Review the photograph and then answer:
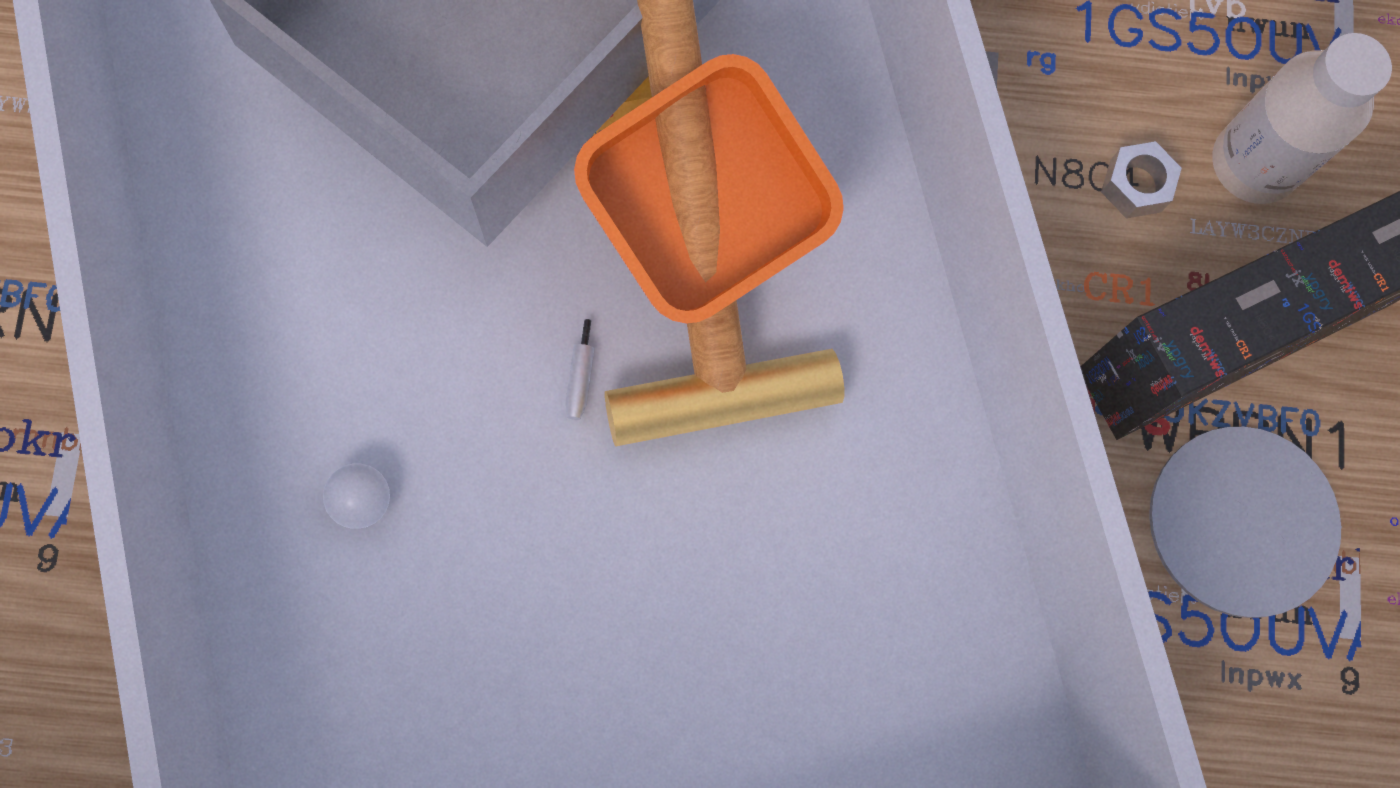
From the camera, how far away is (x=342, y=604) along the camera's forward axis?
0.729m

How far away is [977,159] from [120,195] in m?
0.396

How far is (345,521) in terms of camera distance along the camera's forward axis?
0.717m

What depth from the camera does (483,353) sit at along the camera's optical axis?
761 mm

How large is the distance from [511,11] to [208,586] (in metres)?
0.307

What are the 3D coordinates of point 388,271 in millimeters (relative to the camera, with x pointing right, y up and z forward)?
(-152, 60, 768)

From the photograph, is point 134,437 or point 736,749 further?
point 736,749

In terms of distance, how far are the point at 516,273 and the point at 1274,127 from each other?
1.202ft

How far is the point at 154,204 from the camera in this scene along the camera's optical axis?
2.525ft

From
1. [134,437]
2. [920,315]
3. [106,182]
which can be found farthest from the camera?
[920,315]

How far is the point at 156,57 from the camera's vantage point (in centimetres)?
78.8

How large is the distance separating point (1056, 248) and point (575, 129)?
25.1 cm

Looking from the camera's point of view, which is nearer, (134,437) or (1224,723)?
(134,437)

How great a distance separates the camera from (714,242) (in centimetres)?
71.9

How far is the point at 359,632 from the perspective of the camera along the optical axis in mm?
727

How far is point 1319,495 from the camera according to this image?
0.766 m

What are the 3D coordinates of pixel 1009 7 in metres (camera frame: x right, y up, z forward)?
(0.161, 0.202, 0.823)

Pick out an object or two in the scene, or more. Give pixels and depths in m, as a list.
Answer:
- hammer [697, 215]: 0.714 m
- box [1248, 318]: 0.691 m
